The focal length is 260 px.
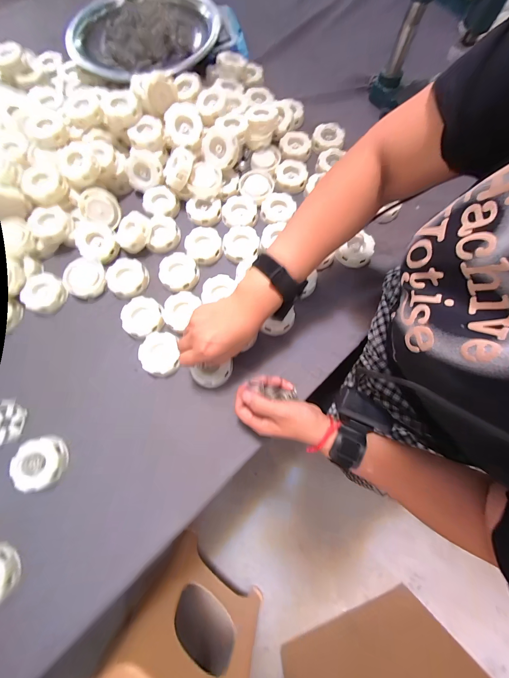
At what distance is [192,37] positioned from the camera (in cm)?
56.1

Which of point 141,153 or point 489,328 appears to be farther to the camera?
point 141,153

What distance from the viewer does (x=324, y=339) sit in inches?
16.30

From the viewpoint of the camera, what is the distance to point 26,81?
1.731 feet

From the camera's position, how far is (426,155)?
0.769 ft

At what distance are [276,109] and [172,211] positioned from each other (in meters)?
0.273

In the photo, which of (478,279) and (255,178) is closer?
(478,279)

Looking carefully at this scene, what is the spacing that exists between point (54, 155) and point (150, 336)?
0.356 m

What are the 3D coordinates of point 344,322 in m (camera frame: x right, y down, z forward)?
(0.146, -0.027, 0.420)

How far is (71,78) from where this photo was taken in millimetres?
562

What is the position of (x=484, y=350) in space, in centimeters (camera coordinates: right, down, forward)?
(16.1, 0.8, 18.1)

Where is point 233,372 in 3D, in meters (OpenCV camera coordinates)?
(-0.031, 0.051, 0.388)

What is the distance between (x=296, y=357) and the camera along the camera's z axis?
16.10 inches

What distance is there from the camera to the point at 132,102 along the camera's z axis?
458mm

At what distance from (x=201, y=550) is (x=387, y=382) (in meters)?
0.856

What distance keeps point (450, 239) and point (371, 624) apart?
3.399 feet

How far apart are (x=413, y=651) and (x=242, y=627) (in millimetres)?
435

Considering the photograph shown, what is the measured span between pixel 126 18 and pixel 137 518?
1.010m

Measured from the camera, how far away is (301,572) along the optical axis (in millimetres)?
889

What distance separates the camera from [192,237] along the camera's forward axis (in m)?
0.440

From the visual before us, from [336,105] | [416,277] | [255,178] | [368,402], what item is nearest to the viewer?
[416,277]

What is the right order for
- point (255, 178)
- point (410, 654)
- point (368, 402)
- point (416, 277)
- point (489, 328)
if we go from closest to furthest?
point (489, 328) < point (416, 277) < point (368, 402) < point (255, 178) < point (410, 654)

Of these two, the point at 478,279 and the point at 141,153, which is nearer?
the point at 478,279
